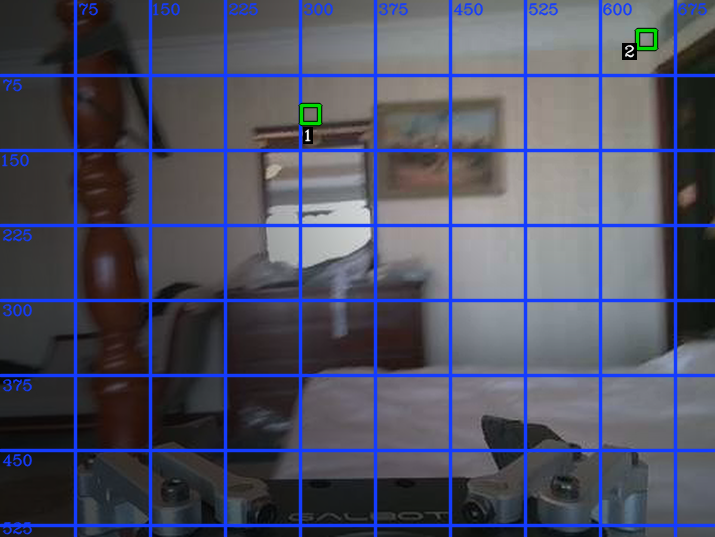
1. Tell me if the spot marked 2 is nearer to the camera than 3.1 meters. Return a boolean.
False
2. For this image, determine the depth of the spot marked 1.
Approximately 3.77 meters
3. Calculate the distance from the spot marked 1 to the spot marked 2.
Approximately 2.17 meters
